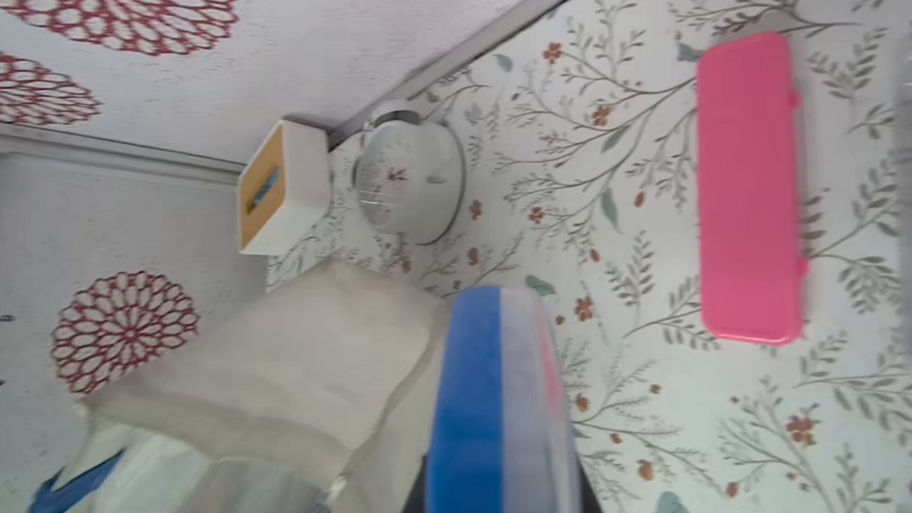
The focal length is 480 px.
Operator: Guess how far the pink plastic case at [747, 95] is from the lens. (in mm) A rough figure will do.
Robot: 280mm
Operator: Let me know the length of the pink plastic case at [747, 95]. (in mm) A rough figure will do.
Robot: 161mm
